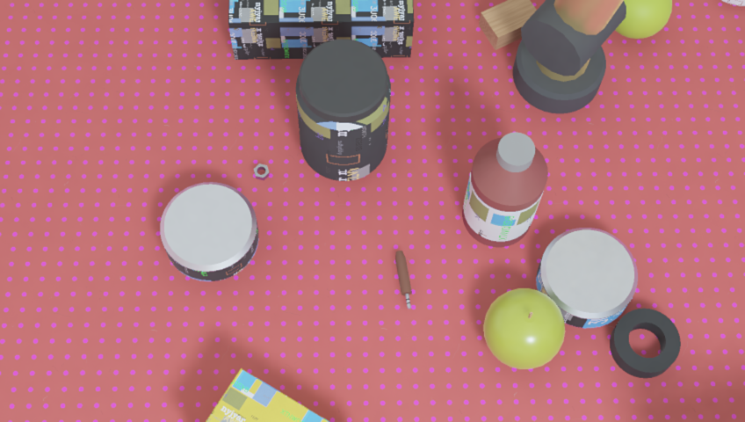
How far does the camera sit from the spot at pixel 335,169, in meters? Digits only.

1.051

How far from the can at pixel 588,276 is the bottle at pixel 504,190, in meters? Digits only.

0.117

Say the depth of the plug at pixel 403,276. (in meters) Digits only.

1.034

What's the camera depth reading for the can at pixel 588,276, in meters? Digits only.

1.010

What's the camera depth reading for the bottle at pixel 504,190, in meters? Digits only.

0.963

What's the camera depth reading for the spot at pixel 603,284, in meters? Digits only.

1.007

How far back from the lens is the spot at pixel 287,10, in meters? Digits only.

1.074

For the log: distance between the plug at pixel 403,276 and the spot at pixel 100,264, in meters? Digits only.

0.272

